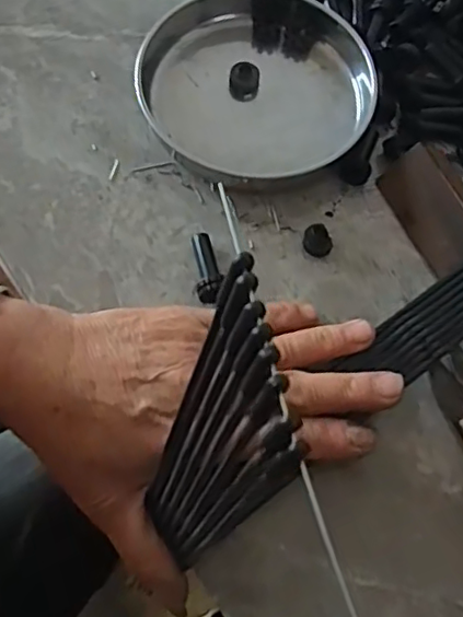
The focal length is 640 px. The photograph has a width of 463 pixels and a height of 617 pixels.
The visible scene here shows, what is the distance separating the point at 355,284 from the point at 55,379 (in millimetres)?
164

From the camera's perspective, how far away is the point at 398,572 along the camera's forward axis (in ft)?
1.025

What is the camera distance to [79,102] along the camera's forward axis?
0.389 m

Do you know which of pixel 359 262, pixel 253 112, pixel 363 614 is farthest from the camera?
pixel 253 112

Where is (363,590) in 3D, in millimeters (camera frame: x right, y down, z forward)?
(61, 123, 310)

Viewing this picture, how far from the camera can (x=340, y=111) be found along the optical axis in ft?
1.269

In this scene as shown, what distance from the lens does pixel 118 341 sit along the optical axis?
30.8 cm

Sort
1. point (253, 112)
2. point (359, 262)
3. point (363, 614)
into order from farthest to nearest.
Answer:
point (253, 112) > point (359, 262) > point (363, 614)

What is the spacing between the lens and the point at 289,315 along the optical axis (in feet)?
1.092

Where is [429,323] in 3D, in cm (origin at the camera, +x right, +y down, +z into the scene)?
(10.1, 0.5, 32.6)

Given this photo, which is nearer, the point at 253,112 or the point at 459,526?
the point at 459,526

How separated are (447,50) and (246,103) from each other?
0.135 metres

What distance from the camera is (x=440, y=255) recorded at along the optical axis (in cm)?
35.1

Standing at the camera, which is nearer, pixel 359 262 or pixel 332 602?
pixel 332 602

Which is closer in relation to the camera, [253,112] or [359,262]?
[359,262]

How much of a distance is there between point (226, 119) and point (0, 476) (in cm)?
31.6

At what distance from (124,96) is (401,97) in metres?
0.173

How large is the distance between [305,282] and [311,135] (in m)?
0.095

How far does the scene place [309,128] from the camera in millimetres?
384

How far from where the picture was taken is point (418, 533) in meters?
0.317

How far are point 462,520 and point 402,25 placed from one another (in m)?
0.294

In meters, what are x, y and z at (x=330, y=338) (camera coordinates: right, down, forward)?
(0.049, 0.012, 0.318)

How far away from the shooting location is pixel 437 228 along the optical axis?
351mm
